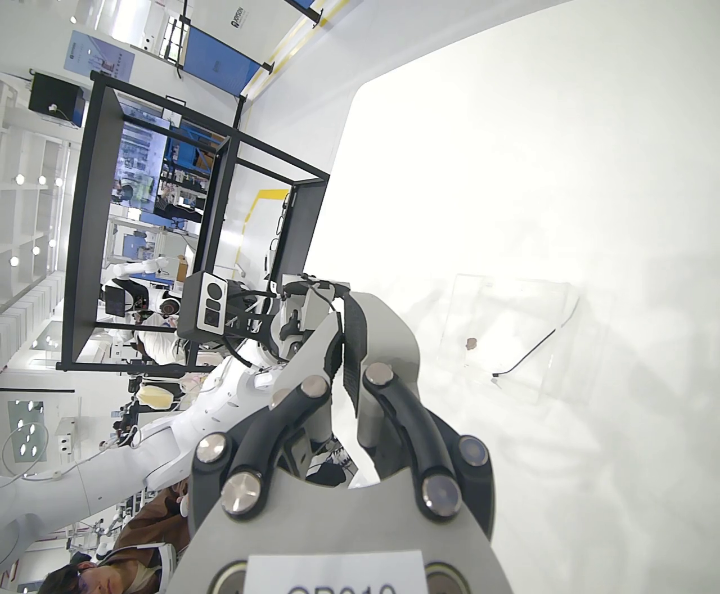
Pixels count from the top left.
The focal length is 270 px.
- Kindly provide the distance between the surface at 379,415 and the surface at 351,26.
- approximately 298.5 centimetres
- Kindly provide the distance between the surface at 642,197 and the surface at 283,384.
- approximately 27.9 centimetres
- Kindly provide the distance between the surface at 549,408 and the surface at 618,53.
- approximately 31.4 centimetres
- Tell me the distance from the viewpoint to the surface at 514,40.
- approximately 28.6 centimetres
